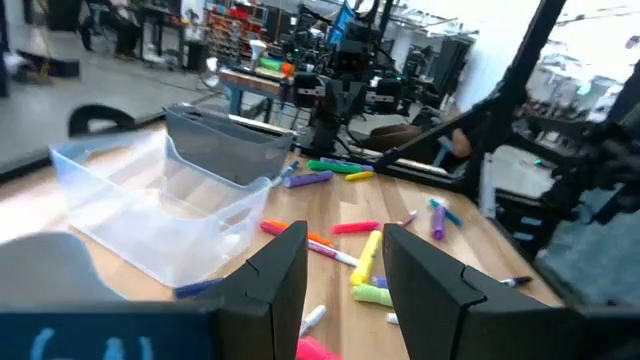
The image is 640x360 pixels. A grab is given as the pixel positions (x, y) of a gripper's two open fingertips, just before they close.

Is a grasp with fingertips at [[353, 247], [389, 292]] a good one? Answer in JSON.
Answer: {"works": true}

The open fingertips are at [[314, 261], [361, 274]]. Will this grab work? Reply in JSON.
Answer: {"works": false, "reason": "finger_hits_object"}

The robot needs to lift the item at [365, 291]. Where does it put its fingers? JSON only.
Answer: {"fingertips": [[339, 264], [386, 278]]}

